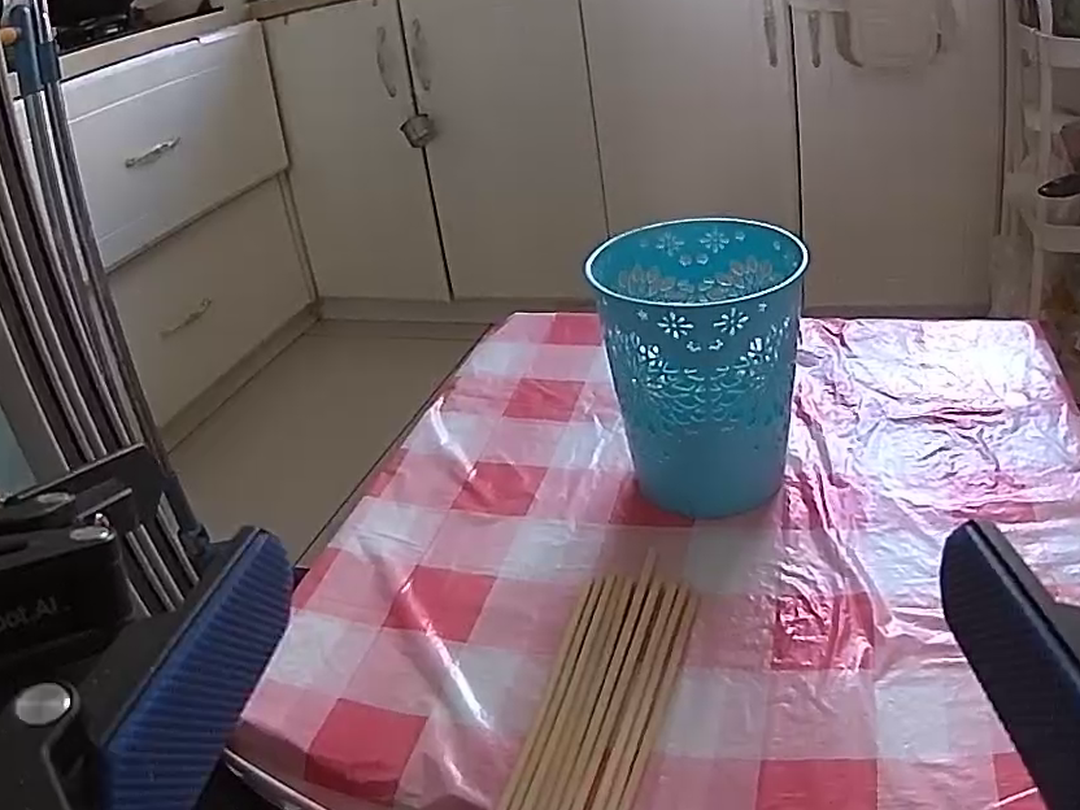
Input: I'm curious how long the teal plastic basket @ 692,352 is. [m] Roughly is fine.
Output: 0.19 m
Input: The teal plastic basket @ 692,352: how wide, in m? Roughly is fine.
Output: 0.11 m
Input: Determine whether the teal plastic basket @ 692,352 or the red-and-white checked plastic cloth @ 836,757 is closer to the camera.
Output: the red-and-white checked plastic cloth
